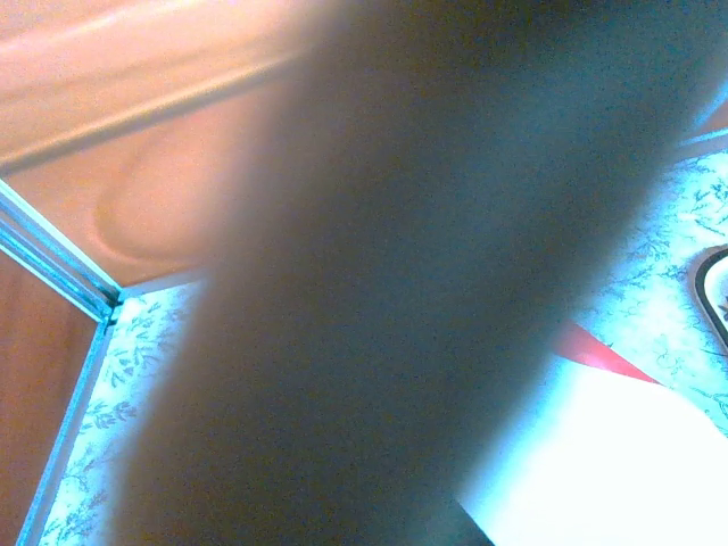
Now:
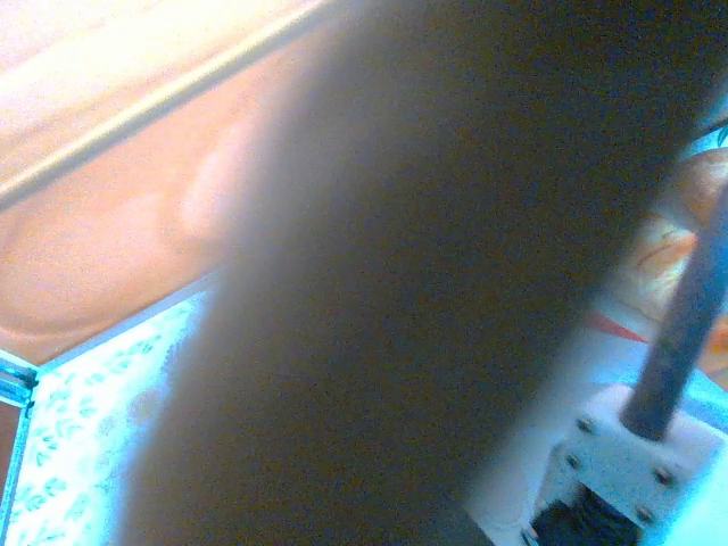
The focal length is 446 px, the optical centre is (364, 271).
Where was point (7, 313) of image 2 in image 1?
[111, 230]
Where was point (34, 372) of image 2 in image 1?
[118, 292]
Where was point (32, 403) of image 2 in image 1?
[112, 322]
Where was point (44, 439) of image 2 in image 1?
[121, 361]
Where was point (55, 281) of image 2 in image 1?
[162, 210]
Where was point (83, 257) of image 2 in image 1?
[195, 193]
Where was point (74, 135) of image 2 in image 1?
[226, 69]
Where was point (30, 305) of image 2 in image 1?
[133, 227]
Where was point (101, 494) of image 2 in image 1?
hidden
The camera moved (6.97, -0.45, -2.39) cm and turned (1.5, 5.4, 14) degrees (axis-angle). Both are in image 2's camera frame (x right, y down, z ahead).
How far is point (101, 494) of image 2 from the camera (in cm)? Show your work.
Same point in image 1: hidden, so can't triangulate
Estimated depth: about 40.3 cm
